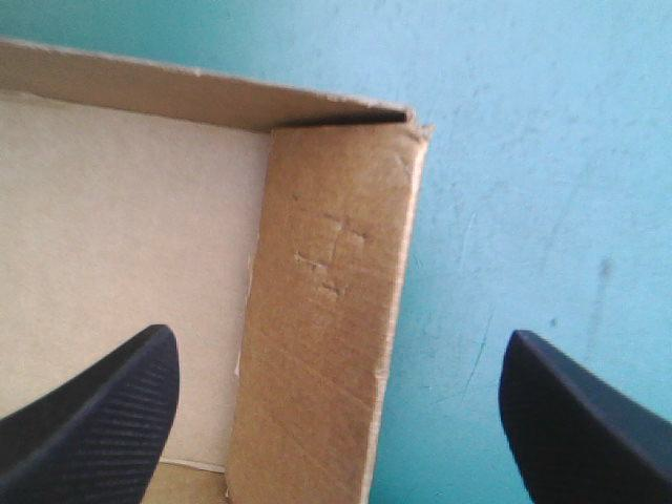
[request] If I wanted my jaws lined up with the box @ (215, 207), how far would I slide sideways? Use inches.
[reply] left: 2.5 in
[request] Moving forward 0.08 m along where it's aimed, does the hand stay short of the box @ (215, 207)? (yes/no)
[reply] yes
